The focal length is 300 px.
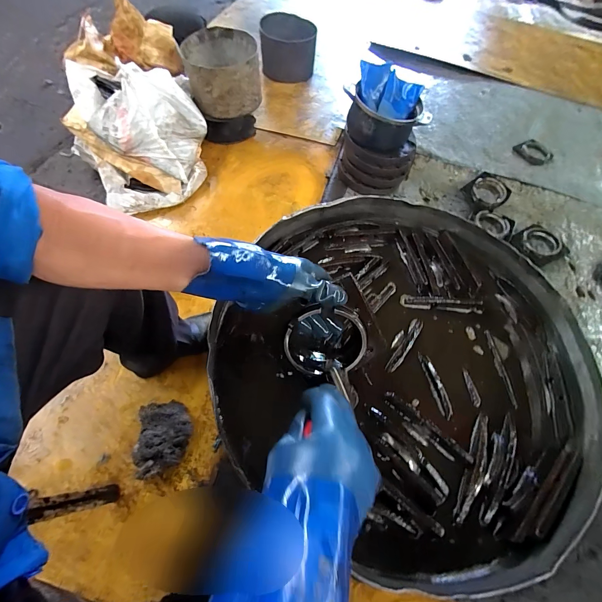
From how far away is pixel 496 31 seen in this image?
1.909 meters

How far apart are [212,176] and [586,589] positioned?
5.171ft

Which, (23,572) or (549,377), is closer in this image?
(23,572)

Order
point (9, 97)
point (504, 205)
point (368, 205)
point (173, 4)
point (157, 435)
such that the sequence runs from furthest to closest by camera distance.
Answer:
point (173, 4)
point (9, 97)
point (504, 205)
point (157, 435)
point (368, 205)

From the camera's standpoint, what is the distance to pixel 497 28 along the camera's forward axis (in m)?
1.934

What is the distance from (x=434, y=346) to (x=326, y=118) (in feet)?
4.234

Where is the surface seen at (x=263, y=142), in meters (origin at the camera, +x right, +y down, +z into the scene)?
(-0.168, -0.711, 1.364)

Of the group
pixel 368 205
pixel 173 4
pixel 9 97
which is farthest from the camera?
pixel 173 4

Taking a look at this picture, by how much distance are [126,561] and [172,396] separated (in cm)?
34.4

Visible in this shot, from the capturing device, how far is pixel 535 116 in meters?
1.498

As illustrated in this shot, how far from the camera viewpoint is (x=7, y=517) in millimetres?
322

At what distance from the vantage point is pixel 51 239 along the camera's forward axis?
312mm

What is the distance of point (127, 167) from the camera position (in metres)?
1.078

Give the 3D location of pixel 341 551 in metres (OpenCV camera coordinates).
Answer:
(0.027, 0.164, 0.200)

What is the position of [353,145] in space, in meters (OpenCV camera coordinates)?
(0.189, -0.561, 1.099)

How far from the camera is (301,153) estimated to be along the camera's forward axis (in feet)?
4.285

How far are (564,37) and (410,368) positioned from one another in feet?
8.706

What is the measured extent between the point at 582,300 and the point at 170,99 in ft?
5.089

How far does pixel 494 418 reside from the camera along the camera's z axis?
0.460 meters

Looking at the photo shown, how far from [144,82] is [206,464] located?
4.065 feet

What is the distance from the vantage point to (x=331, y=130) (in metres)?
1.382

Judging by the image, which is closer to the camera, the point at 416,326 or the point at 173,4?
the point at 416,326

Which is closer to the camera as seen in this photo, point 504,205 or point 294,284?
point 294,284
